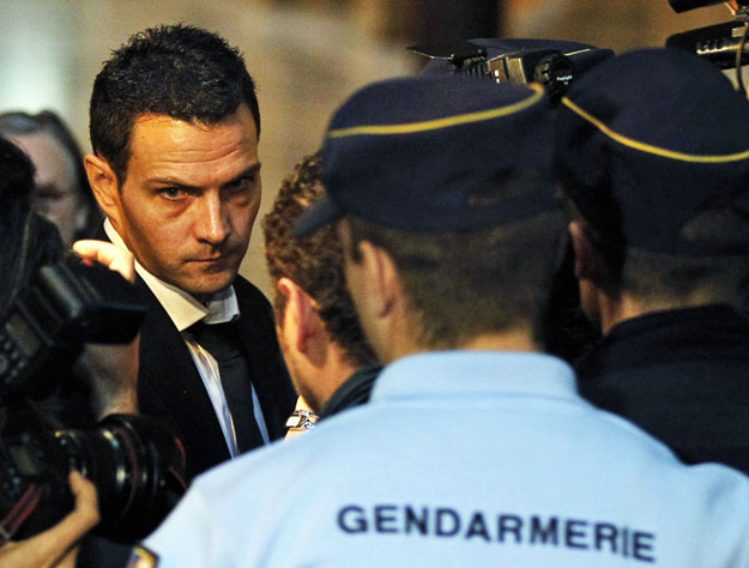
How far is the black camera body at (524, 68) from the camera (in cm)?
452.1
